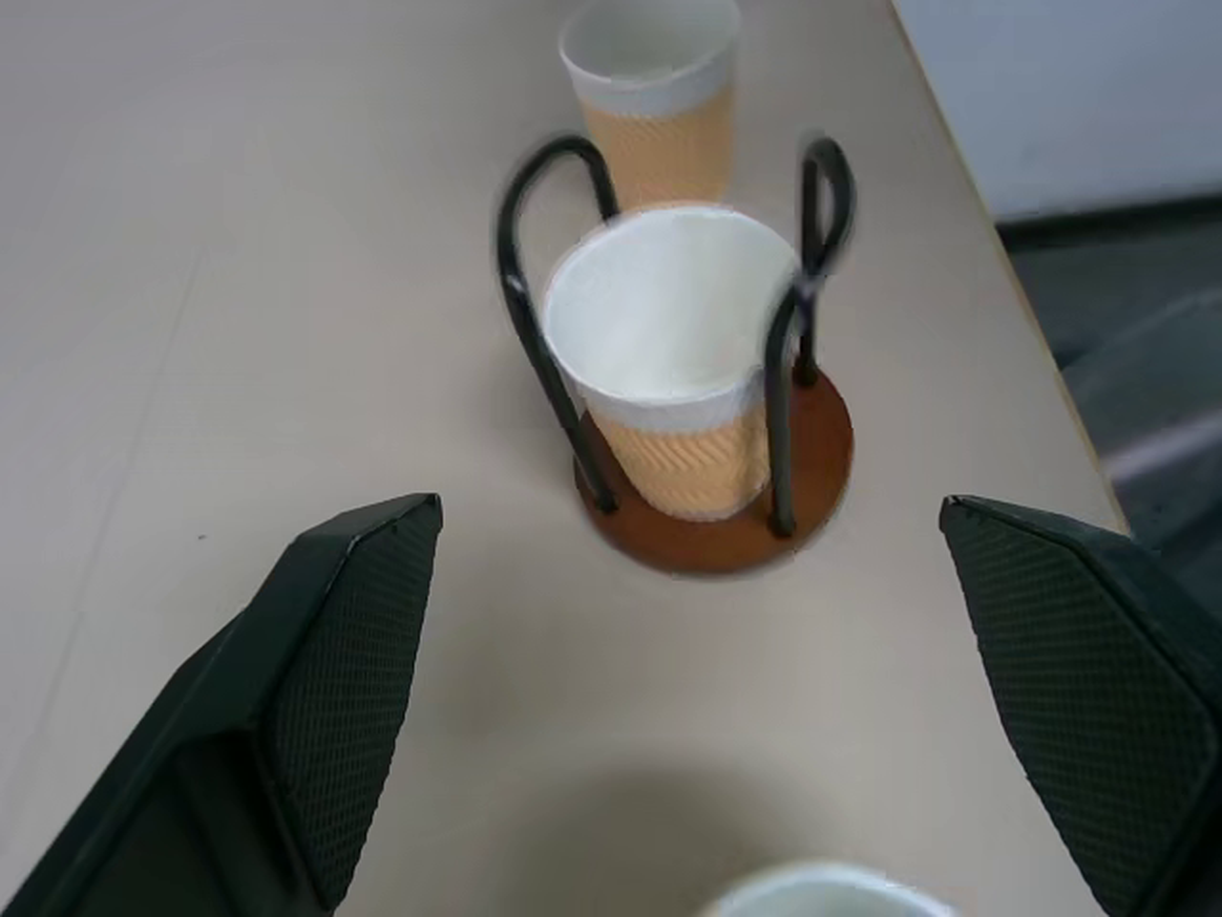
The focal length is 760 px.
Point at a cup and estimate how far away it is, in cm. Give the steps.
Location: (680, 113)
Edge pixels: (581, 104), (732, 104)
Span in pixels = 732 - 581 = 151 px
True span ≈ 6.2 cm
Depth = focal length × true span / span in pixels = 760 × 6.2 / 151 = 31.2 cm
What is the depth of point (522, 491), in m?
0.300
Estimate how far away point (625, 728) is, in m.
0.250
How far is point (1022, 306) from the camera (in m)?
0.305
